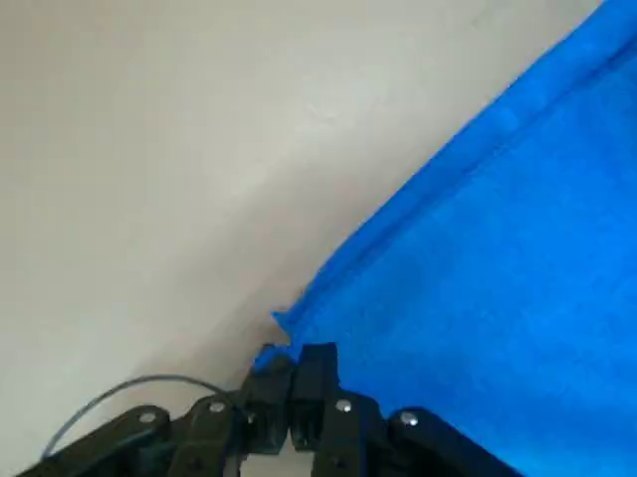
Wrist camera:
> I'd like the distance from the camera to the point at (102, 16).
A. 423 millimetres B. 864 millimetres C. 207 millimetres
C. 207 millimetres
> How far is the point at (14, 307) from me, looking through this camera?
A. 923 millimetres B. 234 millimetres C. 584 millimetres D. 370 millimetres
B. 234 millimetres
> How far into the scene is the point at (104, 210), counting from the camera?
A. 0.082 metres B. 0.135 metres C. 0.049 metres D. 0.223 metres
D. 0.223 metres
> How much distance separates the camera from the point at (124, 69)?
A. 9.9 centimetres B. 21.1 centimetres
B. 21.1 centimetres
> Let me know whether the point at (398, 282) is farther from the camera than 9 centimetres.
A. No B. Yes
B. Yes
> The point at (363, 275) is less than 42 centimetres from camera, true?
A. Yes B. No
A. Yes
